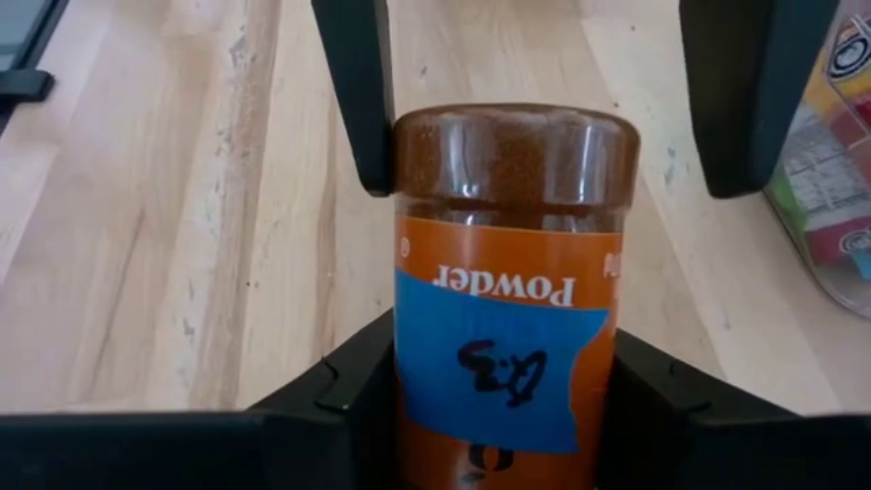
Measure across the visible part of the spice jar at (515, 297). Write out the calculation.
Real size ≈ 3.7 cm
Edge pixels: (396, 297), (615, 297)
Size in the image = 615 - 396 = 219 px
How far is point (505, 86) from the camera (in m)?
0.308
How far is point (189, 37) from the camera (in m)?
0.349
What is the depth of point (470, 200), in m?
0.067
